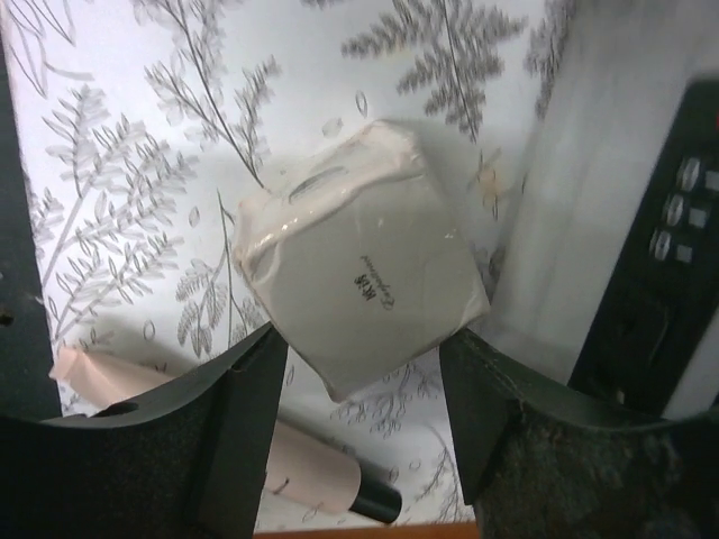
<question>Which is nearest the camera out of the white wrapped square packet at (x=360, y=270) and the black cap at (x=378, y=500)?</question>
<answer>the white wrapped square packet</answer>
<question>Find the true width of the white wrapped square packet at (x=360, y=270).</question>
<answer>5.5 cm</answer>
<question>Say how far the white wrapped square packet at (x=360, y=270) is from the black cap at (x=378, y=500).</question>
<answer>12.9 cm</answer>
